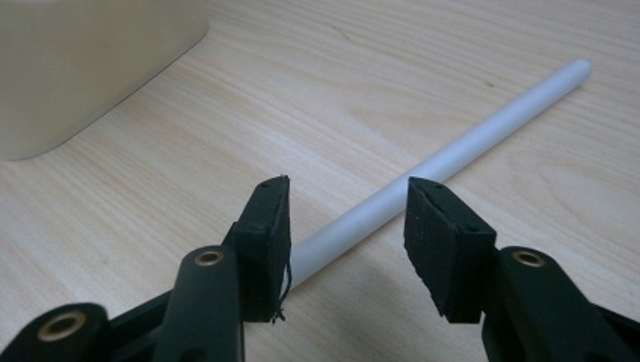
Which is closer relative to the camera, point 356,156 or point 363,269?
point 363,269

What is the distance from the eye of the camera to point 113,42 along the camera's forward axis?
0.152 m

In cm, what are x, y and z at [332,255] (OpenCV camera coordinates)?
(0.5, 2.7, 11.7)

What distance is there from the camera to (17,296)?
0.117m

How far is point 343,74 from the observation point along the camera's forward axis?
177 mm

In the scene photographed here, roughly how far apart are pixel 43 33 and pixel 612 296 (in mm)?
231

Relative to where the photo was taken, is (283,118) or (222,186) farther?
(283,118)

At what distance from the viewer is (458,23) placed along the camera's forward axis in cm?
20.1

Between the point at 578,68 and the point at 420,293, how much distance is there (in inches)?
5.63

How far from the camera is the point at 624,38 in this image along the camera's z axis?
0.190 m

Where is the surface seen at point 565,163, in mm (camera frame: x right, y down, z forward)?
(108, -7, 143)

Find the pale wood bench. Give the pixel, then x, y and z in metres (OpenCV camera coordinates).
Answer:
(423, 46), at (0.060, -0.078, 0.189)

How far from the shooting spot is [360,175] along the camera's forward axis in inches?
5.60

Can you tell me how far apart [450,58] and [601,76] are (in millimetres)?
78

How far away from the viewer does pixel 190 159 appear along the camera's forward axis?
5.85 inches

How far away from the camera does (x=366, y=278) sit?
11.8 centimetres
